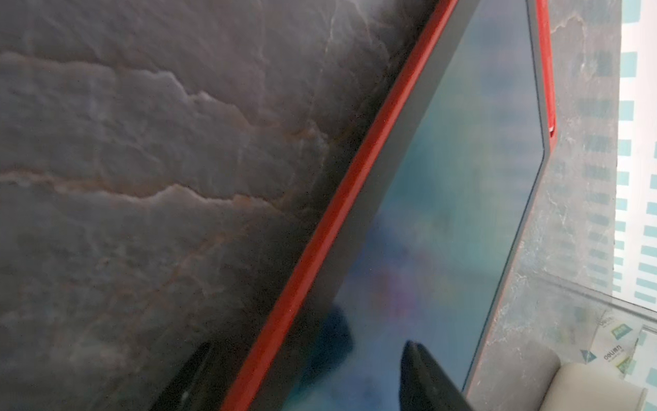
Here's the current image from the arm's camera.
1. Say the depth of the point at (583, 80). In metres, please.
0.281 metres
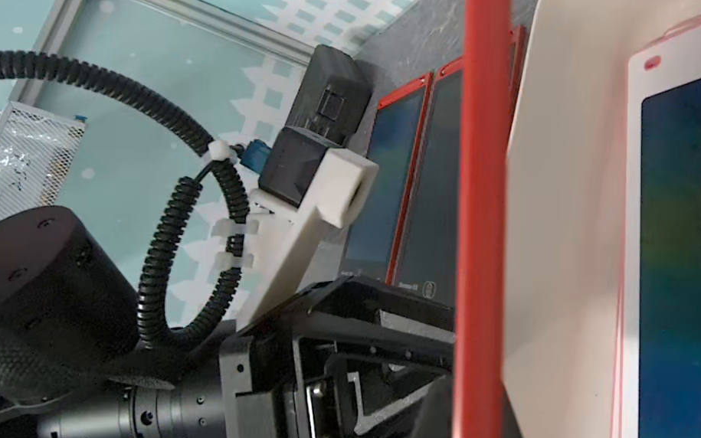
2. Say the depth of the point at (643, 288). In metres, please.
0.217 metres
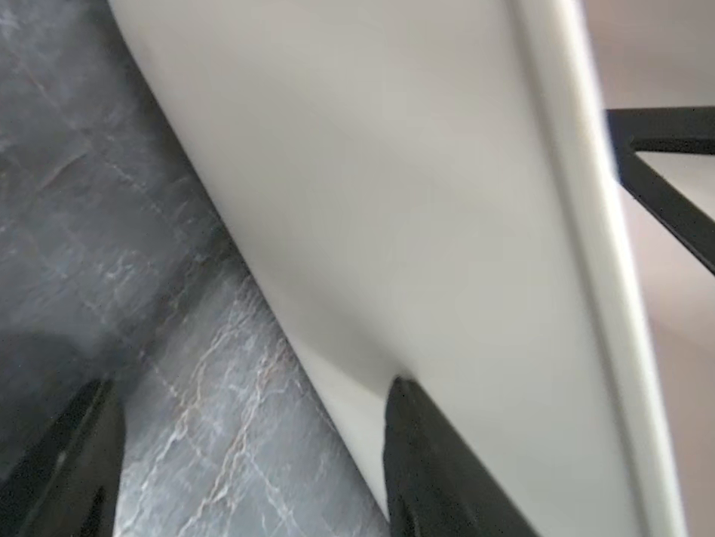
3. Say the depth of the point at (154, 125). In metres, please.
0.096 metres
